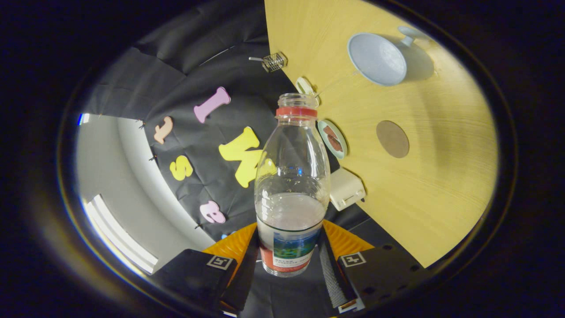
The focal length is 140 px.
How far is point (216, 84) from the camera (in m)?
0.695
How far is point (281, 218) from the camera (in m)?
0.092
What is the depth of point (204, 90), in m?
0.701
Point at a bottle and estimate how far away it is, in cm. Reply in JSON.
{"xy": [293, 167], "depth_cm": 9.0}
